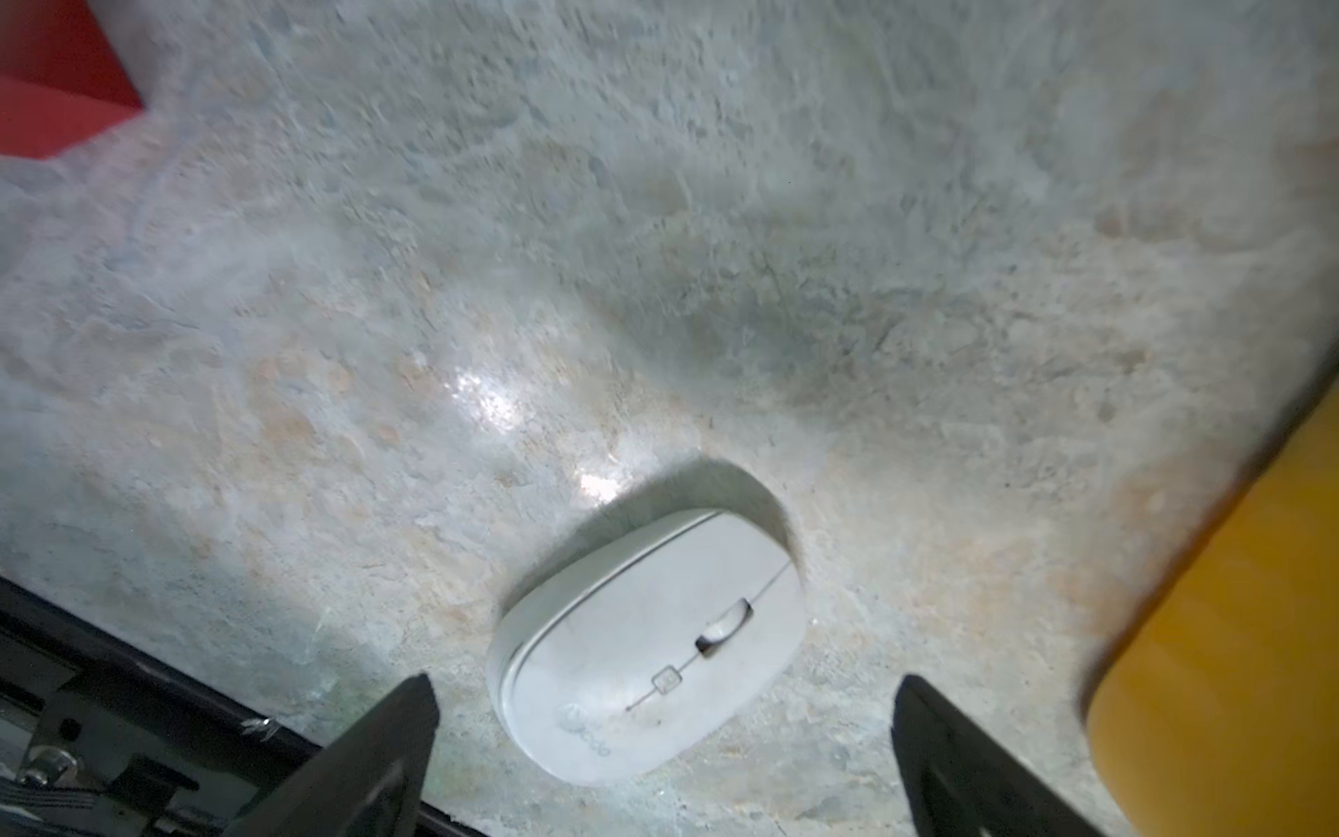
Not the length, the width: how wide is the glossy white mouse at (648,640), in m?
0.057 meters
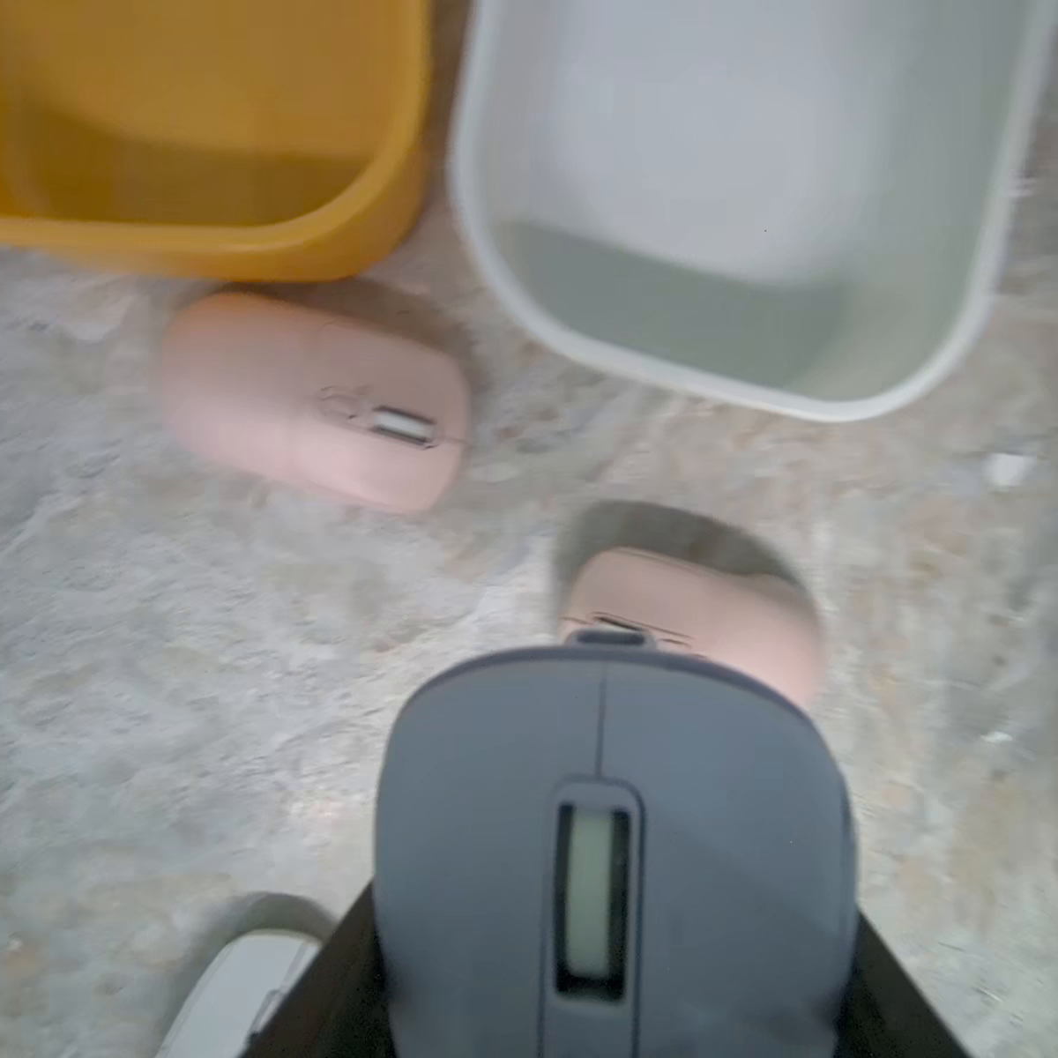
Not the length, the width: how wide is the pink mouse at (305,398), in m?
0.053 meters
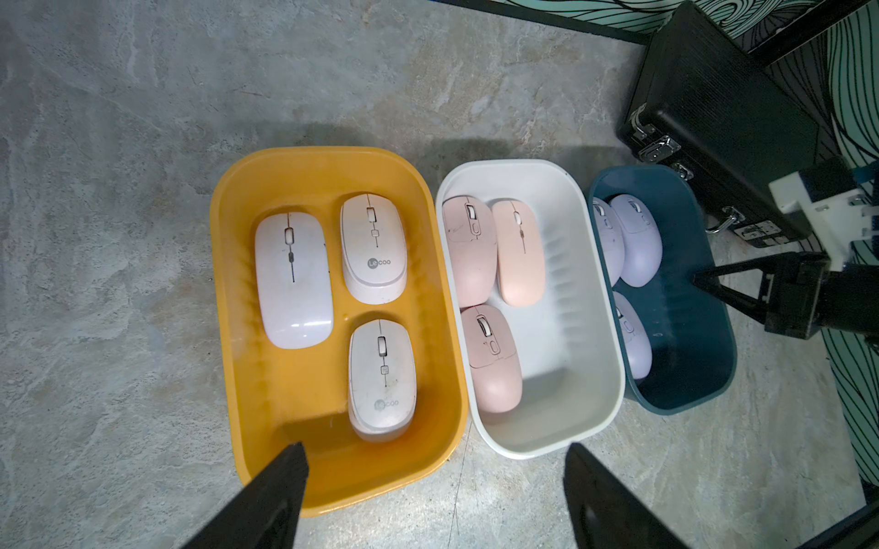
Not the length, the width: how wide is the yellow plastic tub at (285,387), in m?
0.165 meters
